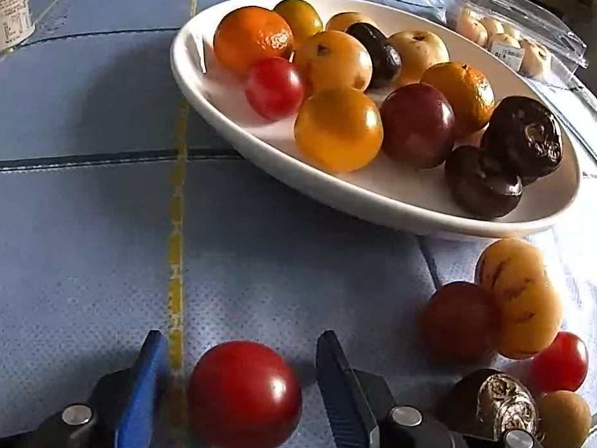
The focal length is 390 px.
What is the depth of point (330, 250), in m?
0.159
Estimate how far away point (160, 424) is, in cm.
11.3
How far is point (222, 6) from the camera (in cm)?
23.7
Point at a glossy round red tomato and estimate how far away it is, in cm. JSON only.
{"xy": [245, 397], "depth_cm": 9.4}
